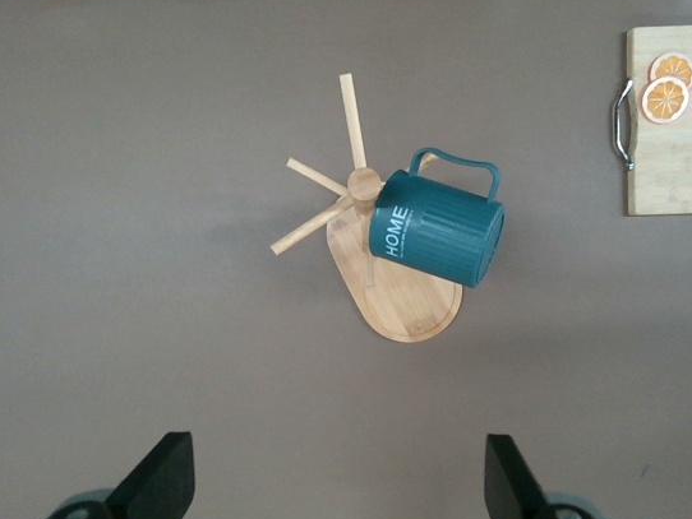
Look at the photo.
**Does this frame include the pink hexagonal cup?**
No.

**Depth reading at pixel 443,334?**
0.652 meters.

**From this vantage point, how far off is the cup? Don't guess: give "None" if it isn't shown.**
0.393 meters.

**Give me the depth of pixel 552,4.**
0.637 meters.

